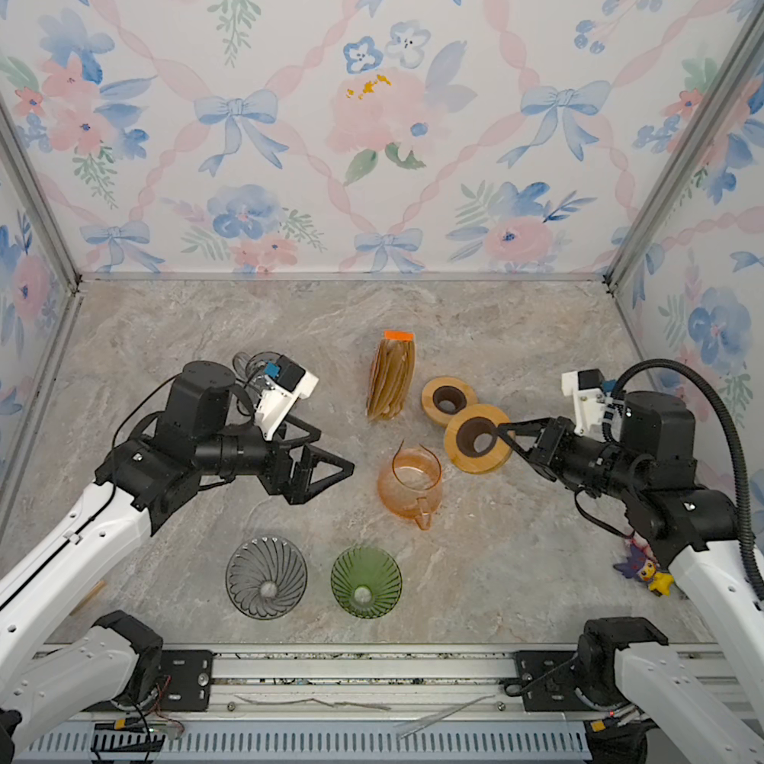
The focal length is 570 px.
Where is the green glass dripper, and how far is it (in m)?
(365, 582), 0.821 m
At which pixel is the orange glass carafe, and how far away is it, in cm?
(406, 491), 95.2 cm
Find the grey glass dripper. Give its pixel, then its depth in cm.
(268, 577), 82.3 cm
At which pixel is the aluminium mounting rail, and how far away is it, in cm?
(199, 686), 74.8 cm
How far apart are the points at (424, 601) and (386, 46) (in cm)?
85.8
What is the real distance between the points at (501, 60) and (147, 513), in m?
0.871
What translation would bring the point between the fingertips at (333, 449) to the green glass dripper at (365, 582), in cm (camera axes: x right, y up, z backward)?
5.0, -21.4, -10.7
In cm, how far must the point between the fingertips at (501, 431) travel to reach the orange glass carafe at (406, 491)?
24.1
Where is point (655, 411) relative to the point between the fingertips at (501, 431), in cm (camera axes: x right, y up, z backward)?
9.5, 5.2, 18.9
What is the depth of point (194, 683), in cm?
75.1
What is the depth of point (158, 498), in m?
0.531
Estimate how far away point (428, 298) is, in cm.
122.0
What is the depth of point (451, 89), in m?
0.970
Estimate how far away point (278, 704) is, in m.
0.741
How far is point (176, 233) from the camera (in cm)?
120.2
